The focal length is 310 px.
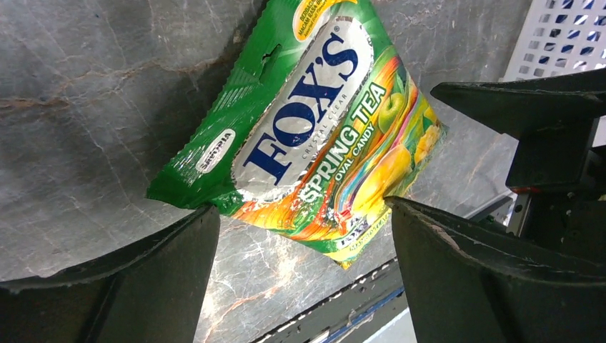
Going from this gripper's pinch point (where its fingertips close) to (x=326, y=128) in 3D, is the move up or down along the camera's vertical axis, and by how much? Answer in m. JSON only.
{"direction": "up", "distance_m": 0.040}

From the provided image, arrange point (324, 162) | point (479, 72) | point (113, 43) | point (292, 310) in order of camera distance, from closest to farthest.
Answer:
point (113, 43) → point (324, 162) → point (292, 310) → point (479, 72)

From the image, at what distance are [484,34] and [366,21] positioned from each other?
16.0 centimetres

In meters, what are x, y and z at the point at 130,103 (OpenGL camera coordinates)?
(-0.068, 0.027, -0.117)

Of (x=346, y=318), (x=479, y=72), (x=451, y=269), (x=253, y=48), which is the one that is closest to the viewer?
(x=451, y=269)

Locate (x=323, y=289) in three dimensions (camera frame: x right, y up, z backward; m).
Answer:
(0.013, -0.100, -0.264)

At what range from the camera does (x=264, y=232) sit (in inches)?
7.58

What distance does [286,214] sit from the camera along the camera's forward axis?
0.161m

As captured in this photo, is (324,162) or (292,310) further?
(292,310)

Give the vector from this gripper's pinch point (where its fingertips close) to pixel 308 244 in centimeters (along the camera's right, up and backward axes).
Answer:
(0.2, -2.6, -4.3)

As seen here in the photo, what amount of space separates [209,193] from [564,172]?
0.664ft

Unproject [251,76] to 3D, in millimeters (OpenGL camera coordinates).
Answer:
(-24, 40, -130)

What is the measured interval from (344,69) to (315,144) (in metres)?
0.038

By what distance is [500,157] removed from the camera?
1.320 feet

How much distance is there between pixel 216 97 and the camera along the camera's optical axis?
0.450 ft

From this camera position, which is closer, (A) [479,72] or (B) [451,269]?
(B) [451,269]

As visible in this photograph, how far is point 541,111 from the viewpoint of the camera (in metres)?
0.188

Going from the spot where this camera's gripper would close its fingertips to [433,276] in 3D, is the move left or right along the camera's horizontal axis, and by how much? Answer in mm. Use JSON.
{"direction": "right", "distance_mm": 43}

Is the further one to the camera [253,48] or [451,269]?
[253,48]

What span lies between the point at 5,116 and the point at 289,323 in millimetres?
227

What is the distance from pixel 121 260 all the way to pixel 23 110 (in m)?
0.063

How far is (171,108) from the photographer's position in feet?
0.418

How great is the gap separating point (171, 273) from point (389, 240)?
242 mm

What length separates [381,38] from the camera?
0.156 meters

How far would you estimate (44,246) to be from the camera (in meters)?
0.120

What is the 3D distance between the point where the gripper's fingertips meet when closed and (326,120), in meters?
0.045

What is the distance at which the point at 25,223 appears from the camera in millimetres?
113
